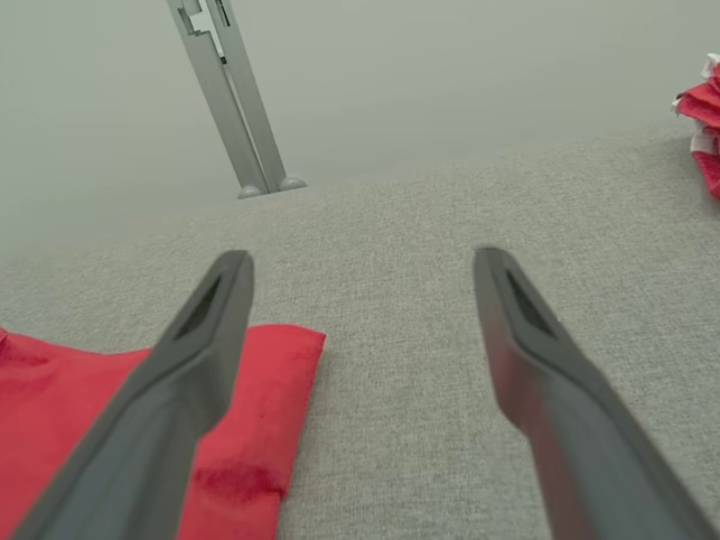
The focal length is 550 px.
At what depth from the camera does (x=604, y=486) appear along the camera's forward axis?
69 millimetres

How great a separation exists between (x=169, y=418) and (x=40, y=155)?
877 millimetres

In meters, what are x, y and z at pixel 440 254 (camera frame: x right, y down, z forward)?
(0.048, -0.009, 0.330)

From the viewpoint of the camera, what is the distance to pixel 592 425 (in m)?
0.076

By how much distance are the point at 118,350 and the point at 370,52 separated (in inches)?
20.88

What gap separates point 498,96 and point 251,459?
2.123 feet

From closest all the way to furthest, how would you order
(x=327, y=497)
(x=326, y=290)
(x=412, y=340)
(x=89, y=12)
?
1. (x=327, y=497)
2. (x=412, y=340)
3. (x=326, y=290)
4. (x=89, y=12)

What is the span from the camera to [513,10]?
672 mm

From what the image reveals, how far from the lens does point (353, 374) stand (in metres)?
0.268

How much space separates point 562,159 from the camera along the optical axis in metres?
0.410

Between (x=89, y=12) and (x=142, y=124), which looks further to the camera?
(x=142, y=124)

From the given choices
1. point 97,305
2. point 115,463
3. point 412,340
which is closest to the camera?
point 115,463

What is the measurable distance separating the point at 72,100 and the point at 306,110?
1.100 ft

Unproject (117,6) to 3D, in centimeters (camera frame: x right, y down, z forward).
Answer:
(-31.7, -34.3, 67.9)

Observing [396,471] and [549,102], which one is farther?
[549,102]

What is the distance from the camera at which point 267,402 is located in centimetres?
23.1

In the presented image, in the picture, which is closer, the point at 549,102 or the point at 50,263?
the point at 50,263

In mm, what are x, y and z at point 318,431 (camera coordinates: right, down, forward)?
(-18, 70, 247)

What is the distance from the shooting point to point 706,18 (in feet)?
2.203

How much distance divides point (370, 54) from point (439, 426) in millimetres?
585

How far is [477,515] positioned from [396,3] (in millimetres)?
628

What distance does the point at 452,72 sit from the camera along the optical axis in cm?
71.7

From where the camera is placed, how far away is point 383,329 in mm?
287
